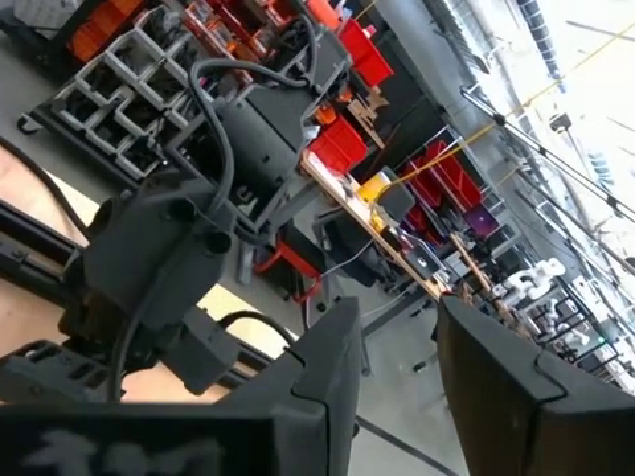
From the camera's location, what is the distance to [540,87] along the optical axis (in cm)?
440.7

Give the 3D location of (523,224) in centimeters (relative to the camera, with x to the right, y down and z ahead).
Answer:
(235.9, -15.9, 470.3)

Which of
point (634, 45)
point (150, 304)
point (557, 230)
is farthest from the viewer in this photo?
point (557, 230)

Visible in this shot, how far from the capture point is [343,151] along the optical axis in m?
2.288

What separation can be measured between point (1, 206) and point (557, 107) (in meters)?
5.155

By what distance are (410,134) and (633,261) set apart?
2.784 meters

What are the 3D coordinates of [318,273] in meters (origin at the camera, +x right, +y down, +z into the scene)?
(0.011, 0.207, 2.541)

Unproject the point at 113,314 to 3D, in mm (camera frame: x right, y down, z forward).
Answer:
(-129, 48, 284)

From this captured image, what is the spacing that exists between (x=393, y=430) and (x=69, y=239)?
2.659 metres

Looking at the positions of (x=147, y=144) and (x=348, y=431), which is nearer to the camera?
(x=348, y=431)

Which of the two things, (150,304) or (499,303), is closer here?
(150,304)

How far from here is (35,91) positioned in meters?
2.044

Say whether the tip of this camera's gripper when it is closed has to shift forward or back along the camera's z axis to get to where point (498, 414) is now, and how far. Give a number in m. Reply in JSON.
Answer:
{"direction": "back", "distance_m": 0.041}

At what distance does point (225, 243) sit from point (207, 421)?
196 mm

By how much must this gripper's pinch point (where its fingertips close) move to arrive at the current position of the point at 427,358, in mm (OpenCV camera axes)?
(1035, 1131, 3873)

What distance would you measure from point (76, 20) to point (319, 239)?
1.757 metres

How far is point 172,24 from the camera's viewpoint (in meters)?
1.806

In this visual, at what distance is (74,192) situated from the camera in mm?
571

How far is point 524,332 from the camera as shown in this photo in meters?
3.623

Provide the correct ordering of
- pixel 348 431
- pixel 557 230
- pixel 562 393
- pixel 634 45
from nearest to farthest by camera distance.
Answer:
pixel 562 393 < pixel 348 431 < pixel 634 45 < pixel 557 230

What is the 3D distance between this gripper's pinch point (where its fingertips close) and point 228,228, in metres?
0.138

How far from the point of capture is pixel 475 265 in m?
3.930

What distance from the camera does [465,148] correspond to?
4776 mm

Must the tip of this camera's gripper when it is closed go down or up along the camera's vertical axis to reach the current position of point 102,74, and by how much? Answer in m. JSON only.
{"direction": "up", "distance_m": 0.689}

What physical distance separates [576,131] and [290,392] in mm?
5377

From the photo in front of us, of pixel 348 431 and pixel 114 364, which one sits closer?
pixel 348 431

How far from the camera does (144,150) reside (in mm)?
1998
